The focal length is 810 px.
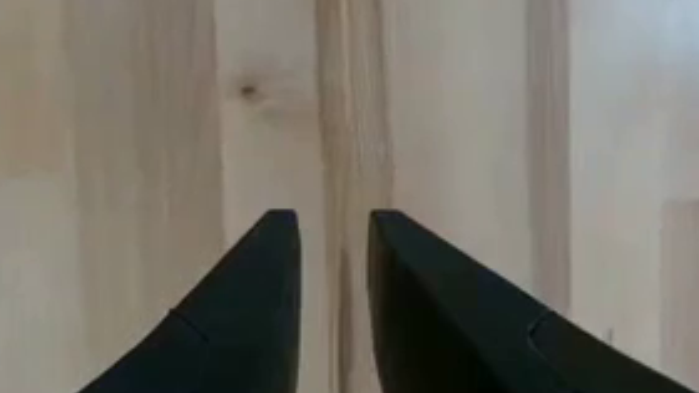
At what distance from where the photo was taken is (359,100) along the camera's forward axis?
0.26 metres

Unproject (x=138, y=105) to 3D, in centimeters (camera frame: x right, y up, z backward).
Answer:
(-6.2, 2.6, -23.0)

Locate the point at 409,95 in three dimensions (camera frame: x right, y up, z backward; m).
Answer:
(0.019, 0.034, -0.269)

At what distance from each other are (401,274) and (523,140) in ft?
0.69

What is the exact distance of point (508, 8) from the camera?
0.28 meters

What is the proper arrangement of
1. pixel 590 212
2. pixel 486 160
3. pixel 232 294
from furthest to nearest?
pixel 590 212 → pixel 486 160 → pixel 232 294

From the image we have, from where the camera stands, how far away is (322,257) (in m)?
0.27

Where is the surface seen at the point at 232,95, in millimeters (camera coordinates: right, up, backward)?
(-36, 31, -242)

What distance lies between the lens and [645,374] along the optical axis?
0.07 meters

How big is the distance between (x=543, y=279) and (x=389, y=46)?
0.348 ft

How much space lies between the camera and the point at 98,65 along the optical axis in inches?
8.79

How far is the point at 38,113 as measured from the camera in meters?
0.22

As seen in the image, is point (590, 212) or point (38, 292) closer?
point (38, 292)

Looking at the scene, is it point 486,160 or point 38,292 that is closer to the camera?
point 38,292

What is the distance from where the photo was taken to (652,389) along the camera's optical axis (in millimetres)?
67

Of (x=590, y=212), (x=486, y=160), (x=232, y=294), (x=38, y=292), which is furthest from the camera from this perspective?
(x=590, y=212)

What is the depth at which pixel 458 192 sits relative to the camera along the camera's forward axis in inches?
11.20

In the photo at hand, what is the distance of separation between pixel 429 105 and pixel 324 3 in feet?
0.17

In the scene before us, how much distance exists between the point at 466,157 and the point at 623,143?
6.9cm

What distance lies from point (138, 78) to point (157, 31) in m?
0.01

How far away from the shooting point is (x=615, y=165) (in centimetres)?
31.3

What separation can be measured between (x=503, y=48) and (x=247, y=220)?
108 millimetres
